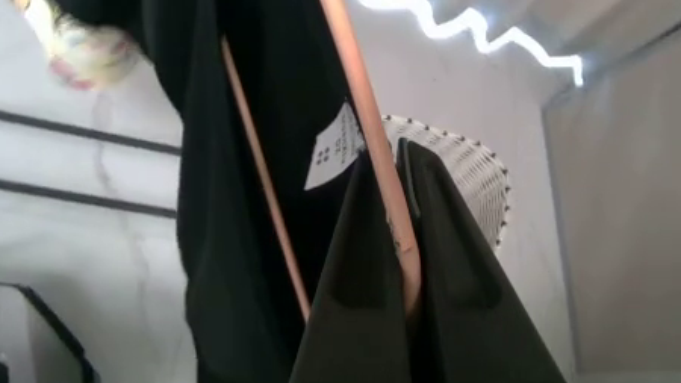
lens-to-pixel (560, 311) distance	4.7 ft
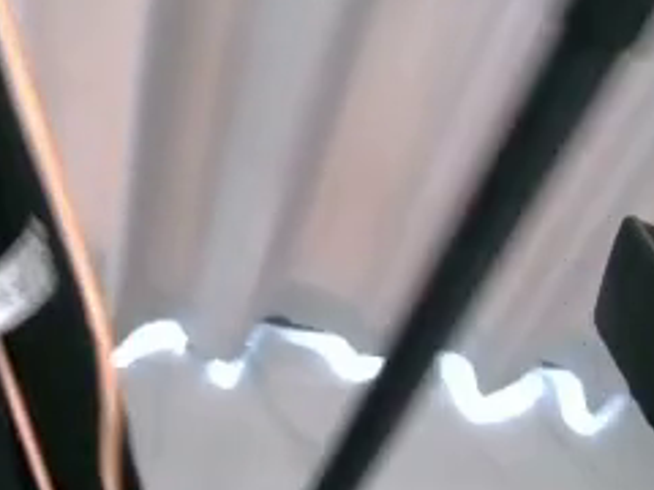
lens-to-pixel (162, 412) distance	4.5 ft
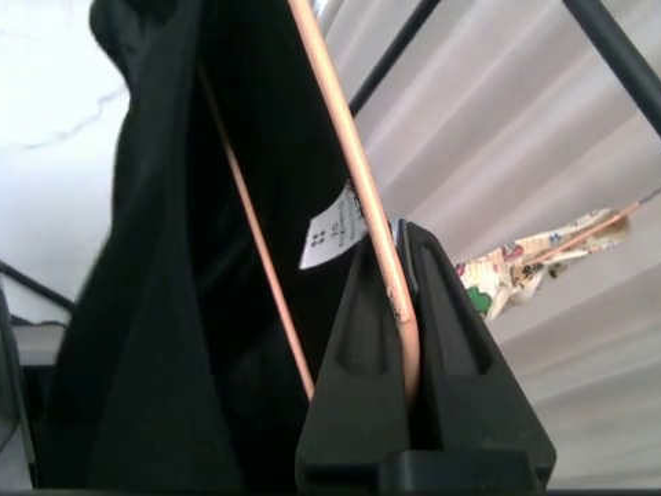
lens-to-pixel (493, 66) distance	4.2 ft
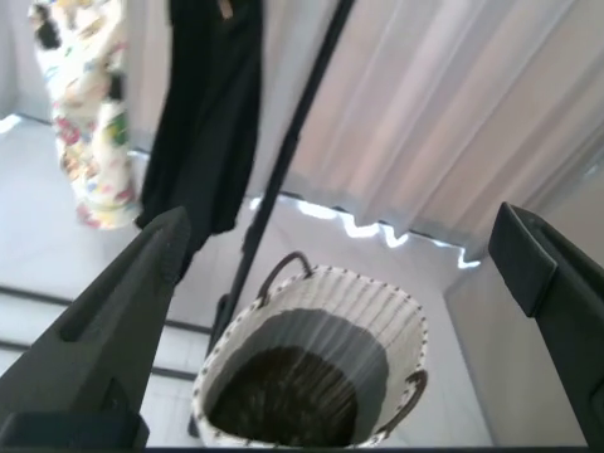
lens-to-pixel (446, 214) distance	5.7 ft
